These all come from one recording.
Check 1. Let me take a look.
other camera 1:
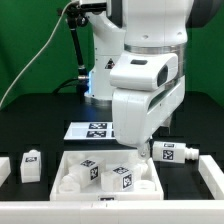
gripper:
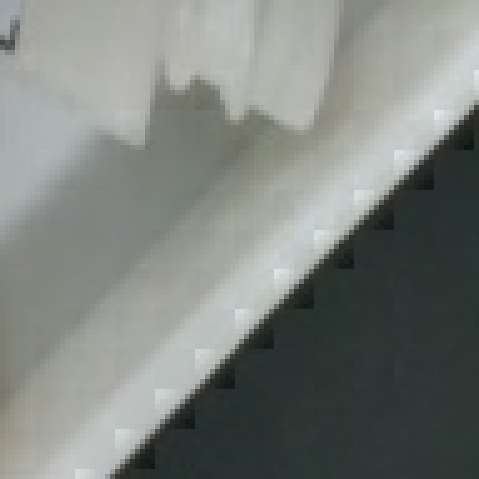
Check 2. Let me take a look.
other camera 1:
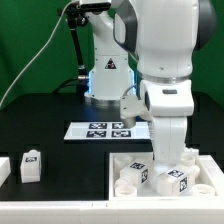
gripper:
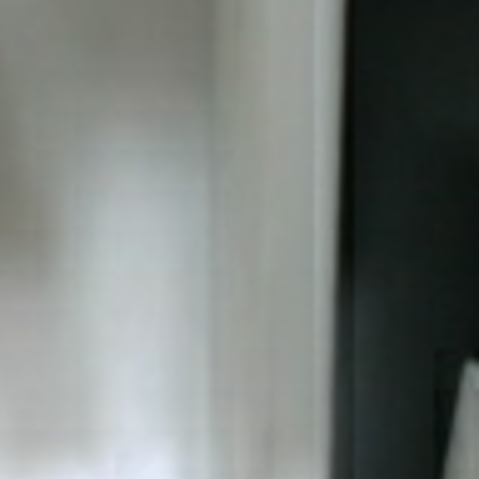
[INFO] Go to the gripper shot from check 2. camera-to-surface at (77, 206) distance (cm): 9.6
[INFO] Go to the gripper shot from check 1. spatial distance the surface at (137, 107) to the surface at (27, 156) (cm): 4.0
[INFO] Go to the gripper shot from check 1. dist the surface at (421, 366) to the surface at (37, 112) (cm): 8.2
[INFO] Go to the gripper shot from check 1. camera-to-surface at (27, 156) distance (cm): 14.1
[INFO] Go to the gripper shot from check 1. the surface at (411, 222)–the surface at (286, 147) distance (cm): 3.4
